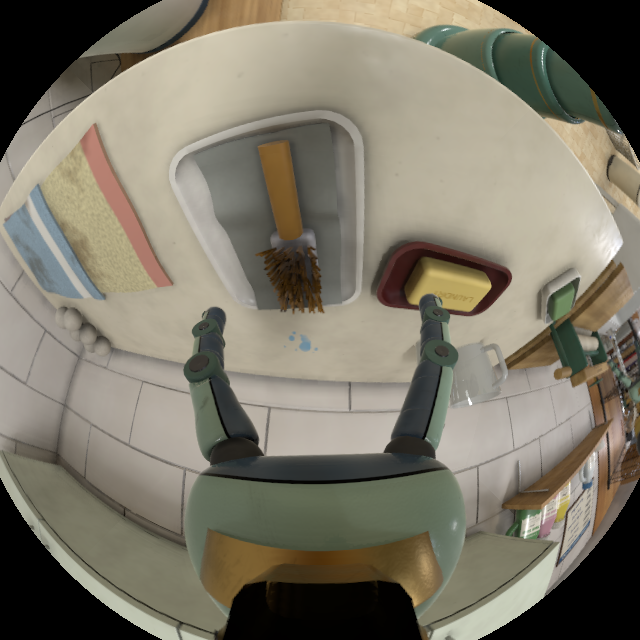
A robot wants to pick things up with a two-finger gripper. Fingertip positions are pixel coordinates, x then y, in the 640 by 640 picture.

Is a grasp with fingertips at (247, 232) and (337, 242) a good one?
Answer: Yes

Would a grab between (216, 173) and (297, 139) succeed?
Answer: No

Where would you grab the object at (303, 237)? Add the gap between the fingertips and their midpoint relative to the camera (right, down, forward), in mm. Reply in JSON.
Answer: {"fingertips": [[255, 242], [330, 234]], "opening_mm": 70, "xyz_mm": [-26, -73, 180]}

